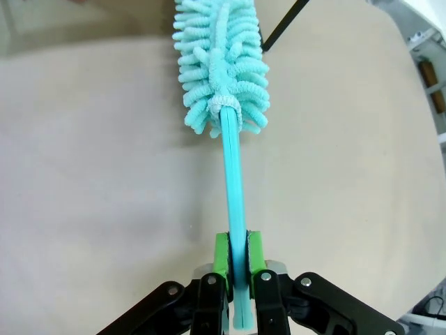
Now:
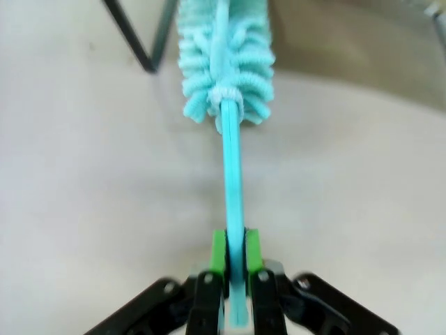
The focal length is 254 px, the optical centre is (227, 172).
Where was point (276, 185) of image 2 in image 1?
[15, 133]
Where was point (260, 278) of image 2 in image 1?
on the gripper
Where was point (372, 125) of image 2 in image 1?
[112, 59]
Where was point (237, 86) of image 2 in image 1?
moved
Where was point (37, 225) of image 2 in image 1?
out of view
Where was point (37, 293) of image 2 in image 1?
out of view
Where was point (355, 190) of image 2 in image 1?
[88, 123]
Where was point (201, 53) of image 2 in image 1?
moved
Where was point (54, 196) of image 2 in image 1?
out of view
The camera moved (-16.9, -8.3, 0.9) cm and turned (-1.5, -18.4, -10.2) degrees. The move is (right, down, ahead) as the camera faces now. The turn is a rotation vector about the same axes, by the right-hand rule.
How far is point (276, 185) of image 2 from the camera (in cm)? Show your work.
Same point in image 1: (15, 133)
Lens distortion: too large to triangulate
Depth by eye: about 22.1 cm
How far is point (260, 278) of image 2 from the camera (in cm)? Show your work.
Same point in image 1: it moves with the camera, so can't triangulate
Depth by eye: about 10.0 cm
